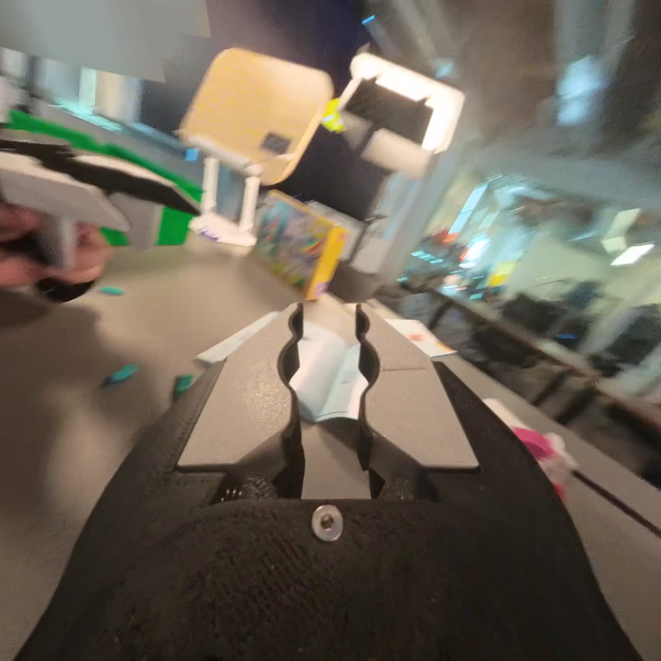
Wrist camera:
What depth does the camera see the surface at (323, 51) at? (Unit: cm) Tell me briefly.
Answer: The z-distance from the camera to the surface at (323, 51) is 146.7 centimeters.
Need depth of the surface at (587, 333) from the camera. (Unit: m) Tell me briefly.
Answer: Relative to the camera, the surface at (587, 333) sits at a depth of 4.515 meters.
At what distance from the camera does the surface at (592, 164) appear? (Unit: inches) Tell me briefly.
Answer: Seen from the camera, the surface at (592, 164) lies at a depth of 145.6 inches.
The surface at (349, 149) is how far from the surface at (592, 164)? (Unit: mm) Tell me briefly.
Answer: The surface at (349, 149) lies at a distance from the surface at (592, 164) of about 3925 millimeters.
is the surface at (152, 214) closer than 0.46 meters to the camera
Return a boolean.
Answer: true
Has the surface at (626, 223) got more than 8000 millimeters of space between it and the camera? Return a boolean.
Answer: false
